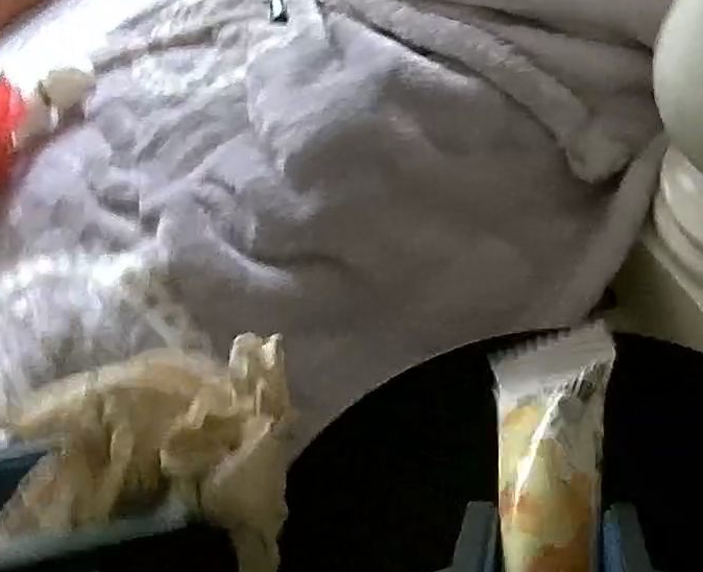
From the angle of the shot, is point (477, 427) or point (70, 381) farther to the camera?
point (70, 381)

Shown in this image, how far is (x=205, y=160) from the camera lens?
326 millimetres

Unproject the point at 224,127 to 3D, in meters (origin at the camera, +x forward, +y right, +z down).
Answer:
(0.338, -0.071, -0.085)

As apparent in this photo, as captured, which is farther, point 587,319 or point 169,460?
point 587,319

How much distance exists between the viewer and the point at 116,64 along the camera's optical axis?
486 mm

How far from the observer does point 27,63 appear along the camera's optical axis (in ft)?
2.127

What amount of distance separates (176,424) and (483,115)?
0.615ft

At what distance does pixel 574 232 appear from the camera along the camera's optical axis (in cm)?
24.7

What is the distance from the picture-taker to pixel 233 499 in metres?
0.103

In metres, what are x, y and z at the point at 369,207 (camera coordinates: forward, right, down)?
(0.252, 0.006, -0.031)

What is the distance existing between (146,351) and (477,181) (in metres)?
0.156

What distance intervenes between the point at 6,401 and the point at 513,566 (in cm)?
28.4

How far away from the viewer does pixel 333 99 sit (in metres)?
0.268

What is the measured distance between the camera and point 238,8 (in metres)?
0.442

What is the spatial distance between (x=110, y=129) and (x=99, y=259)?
12.6 centimetres

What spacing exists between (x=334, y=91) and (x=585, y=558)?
228mm

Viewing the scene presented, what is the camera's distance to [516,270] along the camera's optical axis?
9.76 inches

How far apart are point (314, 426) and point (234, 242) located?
0.282 feet

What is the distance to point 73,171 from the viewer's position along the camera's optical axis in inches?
15.13

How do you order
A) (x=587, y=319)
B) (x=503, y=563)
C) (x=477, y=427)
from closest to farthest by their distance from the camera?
(x=503, y=563) → (x=477, y=427) → (x=587, y=319)

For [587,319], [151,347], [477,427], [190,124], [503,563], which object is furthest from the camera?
[190,124]

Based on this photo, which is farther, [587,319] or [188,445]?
[587,319]

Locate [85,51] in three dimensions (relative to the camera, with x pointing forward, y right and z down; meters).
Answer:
(0.570, -0.276, -0.229)
